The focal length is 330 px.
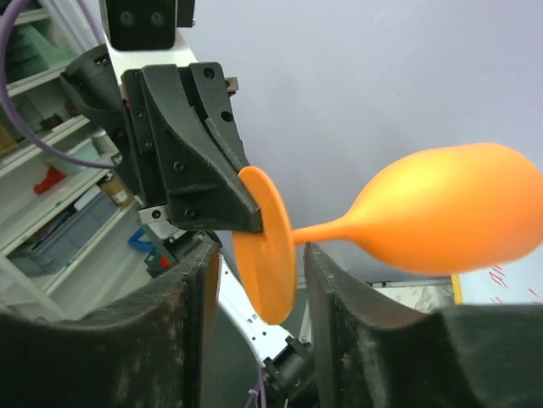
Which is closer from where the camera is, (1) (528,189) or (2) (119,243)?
(1) (528,189)

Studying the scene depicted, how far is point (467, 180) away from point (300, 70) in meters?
0.42

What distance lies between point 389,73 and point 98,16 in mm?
500

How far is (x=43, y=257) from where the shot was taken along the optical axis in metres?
1.82

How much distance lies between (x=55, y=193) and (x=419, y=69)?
7.556 feet

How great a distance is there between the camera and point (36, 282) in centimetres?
188.2

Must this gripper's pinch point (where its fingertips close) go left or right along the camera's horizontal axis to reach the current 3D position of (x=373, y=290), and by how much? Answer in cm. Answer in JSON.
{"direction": "right", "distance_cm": 3.3}

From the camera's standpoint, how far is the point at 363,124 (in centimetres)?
55.8

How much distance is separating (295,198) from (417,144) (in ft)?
0.84

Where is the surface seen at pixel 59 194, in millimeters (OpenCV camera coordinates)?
(-1351, -77, 2075)

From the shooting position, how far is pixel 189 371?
0.10 metres

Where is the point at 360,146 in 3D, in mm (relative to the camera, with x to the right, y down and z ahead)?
(151, -105, 584)

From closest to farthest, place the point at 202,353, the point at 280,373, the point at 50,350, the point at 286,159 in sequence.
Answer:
1. the point at 50,350
2. the point at 202,353
3. the point at 280,373
4. the point at 286,159

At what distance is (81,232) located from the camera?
2.03 m

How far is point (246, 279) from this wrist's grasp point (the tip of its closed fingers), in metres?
0.03

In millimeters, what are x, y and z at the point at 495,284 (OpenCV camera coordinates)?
(290, 101, 429)

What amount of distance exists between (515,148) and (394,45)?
25.4cm

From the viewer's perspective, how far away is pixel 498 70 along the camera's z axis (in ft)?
1.51

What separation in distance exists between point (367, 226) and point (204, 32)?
49.3 centimetres

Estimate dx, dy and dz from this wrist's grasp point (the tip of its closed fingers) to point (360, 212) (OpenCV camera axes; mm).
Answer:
(51, -16, 24)

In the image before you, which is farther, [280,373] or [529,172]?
[280,373]

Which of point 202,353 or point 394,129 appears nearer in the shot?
point 202,353

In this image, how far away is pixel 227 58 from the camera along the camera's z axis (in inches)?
21.64

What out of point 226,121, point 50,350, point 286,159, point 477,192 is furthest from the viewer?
point 286,159

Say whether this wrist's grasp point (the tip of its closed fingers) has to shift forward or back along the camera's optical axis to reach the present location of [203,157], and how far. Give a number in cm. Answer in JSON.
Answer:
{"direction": "forward", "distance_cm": 2.7}

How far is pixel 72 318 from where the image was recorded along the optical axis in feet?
6.76

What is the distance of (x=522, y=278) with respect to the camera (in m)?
0.48
